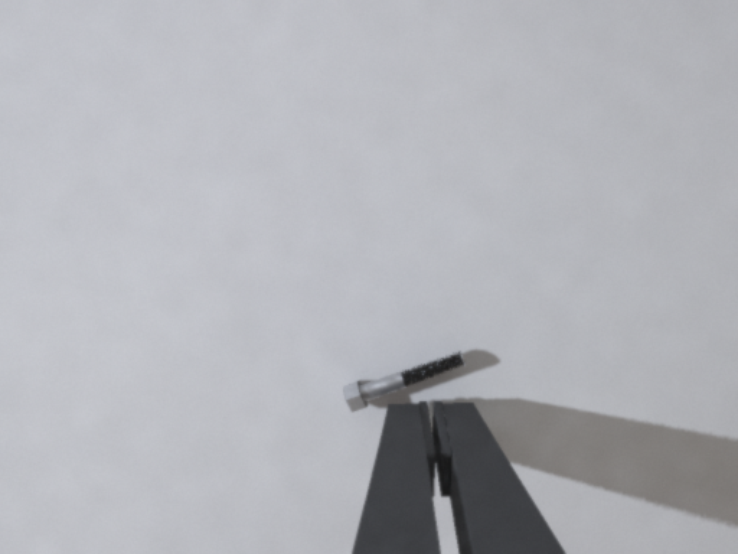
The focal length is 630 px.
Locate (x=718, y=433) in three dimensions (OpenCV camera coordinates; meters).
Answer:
(0.065, 0.029, 0.117)

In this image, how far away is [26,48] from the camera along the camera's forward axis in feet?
0.29

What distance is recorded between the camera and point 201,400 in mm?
111

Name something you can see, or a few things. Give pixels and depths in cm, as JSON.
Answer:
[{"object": "bolt", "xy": [398, 381], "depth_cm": 10.7}]

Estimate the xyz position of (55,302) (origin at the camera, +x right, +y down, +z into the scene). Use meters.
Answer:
(-0.051, 0.004, 0.103)

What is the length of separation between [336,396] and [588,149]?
2.31 inches

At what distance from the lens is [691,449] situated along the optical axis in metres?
0.12

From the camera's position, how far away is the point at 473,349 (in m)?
0.11

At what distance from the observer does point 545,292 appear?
105mm

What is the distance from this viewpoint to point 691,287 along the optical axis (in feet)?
0.35

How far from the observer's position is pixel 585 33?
0.09m

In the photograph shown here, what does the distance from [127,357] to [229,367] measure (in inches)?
0.68

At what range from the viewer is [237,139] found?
9.4cm
